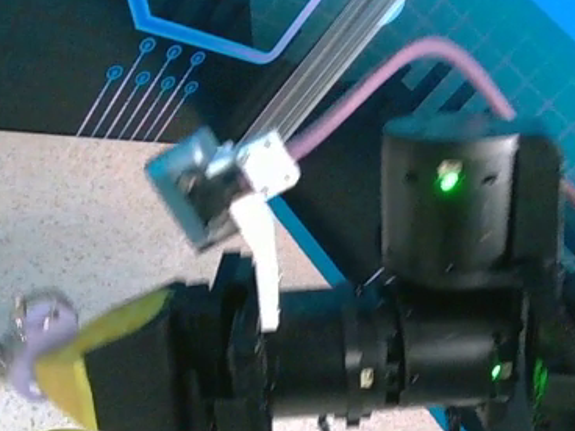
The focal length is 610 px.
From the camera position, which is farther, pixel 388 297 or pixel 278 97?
pixel 278 97

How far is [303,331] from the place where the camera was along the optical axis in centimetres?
24.7

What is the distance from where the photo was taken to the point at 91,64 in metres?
0.609

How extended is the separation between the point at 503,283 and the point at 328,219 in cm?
62.1

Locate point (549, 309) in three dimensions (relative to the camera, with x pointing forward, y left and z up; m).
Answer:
(0.220, -0.099, -0.036)

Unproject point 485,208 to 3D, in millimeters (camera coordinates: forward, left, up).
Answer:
(221, -74, 3)

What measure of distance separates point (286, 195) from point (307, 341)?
652mm

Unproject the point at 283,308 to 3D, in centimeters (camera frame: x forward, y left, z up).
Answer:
(25.4, 0.1, -3.9)

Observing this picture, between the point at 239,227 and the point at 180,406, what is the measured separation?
0.079m

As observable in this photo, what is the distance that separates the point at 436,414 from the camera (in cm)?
71.5

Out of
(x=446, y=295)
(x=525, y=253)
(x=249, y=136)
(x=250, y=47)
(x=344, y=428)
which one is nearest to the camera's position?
(x=525, y=253)

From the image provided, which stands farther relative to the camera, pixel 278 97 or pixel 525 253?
pixel 278 97

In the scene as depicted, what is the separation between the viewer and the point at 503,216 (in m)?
0.225

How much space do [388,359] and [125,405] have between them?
10.8 centimetres

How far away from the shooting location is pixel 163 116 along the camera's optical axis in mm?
737

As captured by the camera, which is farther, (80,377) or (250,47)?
(250,47)

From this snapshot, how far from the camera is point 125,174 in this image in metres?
0.679

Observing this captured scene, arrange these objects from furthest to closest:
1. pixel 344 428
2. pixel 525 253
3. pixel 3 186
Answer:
pixel 344 428 → pixel 3 186 → pixel 525 253

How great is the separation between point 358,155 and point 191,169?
612mm

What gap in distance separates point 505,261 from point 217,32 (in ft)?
1.720

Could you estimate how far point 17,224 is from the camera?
53.0 centimetres

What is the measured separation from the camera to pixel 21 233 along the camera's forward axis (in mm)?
525

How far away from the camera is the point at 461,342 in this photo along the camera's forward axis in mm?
240
